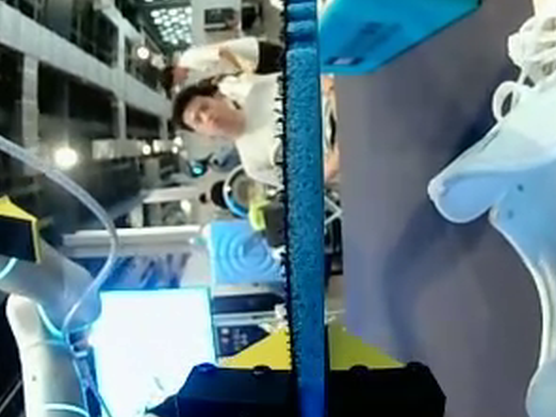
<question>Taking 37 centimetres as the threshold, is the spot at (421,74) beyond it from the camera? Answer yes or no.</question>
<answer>yes</answer>
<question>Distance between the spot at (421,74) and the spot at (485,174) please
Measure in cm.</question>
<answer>39.8 centimetres</answer>
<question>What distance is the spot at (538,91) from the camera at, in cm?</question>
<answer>13.6 centimetres</answer>
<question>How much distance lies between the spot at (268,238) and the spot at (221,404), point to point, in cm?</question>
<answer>272.4 centimetres</answer>
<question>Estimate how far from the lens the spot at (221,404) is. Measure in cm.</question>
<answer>6.9 centimetres</answer>
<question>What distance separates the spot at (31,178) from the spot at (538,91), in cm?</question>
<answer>771.5 centimetres</answer>
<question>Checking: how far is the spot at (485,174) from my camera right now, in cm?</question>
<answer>11.7 centimetres</answer>
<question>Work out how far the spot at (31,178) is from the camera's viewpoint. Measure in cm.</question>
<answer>626.9 centimetres</answer>
